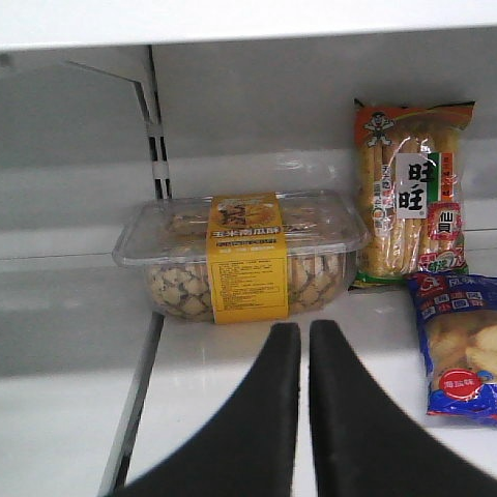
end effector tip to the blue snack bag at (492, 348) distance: 33 centimetres
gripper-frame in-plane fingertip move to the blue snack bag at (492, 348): 15 centimetres right, 16 centimetres down
